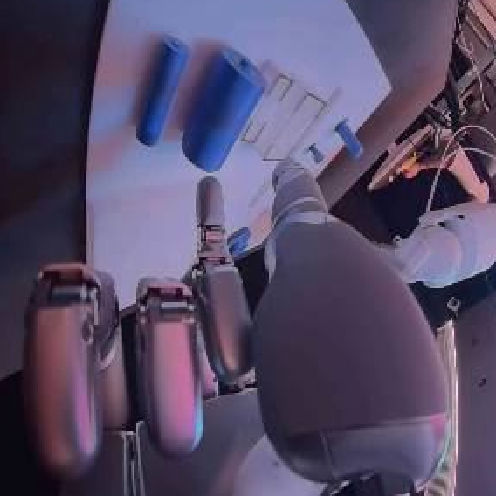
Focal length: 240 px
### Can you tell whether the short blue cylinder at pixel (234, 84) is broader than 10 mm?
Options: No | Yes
Yes

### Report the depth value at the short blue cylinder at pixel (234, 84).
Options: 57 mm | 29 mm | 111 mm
111 mm

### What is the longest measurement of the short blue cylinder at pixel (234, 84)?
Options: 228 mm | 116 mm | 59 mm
59 mm

